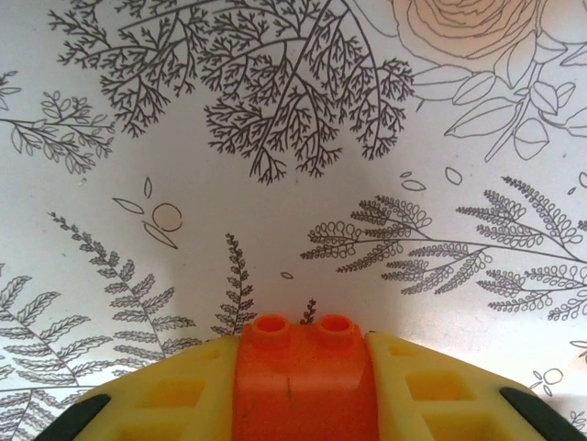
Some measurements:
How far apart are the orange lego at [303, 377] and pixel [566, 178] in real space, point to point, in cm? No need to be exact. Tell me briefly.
The segment joining the orange lego at [303, 377] and pixel [566, 178] has a length of 8 cm.
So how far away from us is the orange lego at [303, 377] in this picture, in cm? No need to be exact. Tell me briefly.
From the viewpoint of this photo, the orange lego at [303, 377] is 8 cm away.
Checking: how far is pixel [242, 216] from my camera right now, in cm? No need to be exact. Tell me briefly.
Pixel [242, 216] sits 9 cm from the camera.
